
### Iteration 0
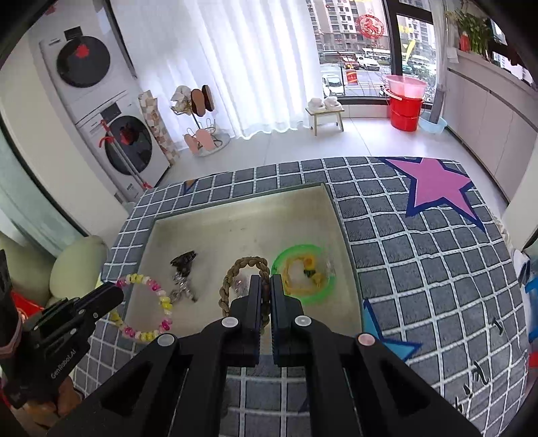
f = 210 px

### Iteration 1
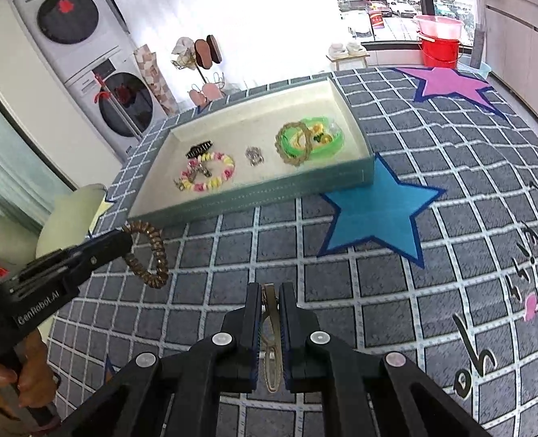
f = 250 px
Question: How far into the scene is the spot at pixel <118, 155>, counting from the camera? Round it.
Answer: About 1.4 metres.

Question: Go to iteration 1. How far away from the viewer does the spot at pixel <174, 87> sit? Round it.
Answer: About 1.8 metres.

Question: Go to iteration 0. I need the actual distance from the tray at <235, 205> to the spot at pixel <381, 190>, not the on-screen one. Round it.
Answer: About 0.2 metres.

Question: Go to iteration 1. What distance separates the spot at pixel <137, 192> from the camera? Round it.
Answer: About 0.3 metres.

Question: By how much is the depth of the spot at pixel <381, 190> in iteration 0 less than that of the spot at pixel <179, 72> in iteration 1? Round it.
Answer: 1.4 metres.

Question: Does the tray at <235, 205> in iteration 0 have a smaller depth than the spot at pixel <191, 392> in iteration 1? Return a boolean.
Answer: False

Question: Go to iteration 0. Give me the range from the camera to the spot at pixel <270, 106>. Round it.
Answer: About 1.5 metres.

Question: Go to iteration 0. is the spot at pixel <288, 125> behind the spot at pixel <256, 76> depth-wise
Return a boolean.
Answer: True

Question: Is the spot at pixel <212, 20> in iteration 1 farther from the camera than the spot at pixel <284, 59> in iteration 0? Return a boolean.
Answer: True

